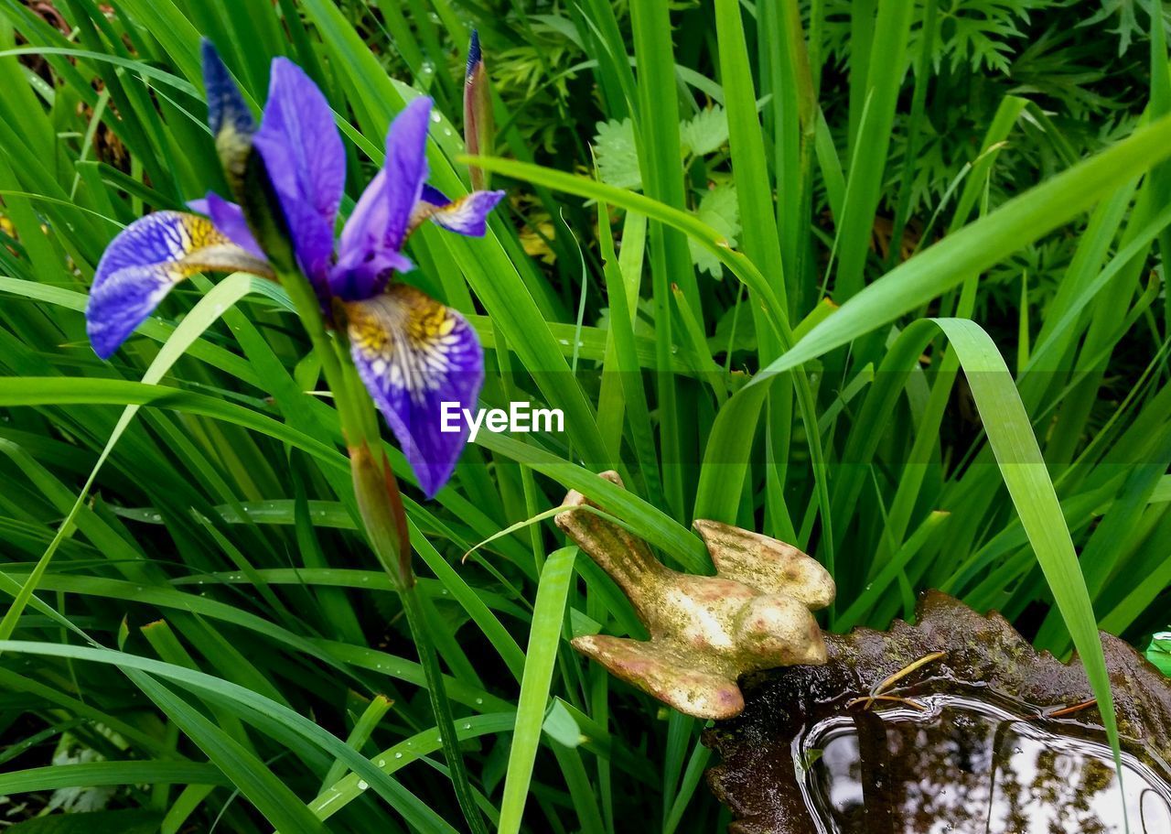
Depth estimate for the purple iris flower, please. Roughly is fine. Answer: 229 mm
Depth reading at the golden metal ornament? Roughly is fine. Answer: 333 mm
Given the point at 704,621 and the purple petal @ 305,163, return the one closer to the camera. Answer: The purple petal @ 305,163
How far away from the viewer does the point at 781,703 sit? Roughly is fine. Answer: 340 mm
